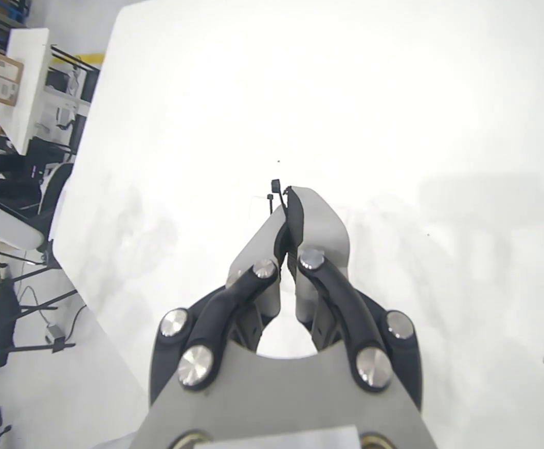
Tell me if point x=343, y=304 is beyond 0.032 m from the camera.
yes
Which one's nearer, point x=310, y=56 or point x=205, y=216?
point x=310, y=56
does point x=166, y=28 sit closer to the lens than point x=481, y=284 does
no
Can you tell me whether point x=294, y=377 or point x=542, y=178 is closer to the camera?
point x=294, y=377
What's the spatial distance between point x=205, y=216 and point x=310, y=56 in m?
0.220 m
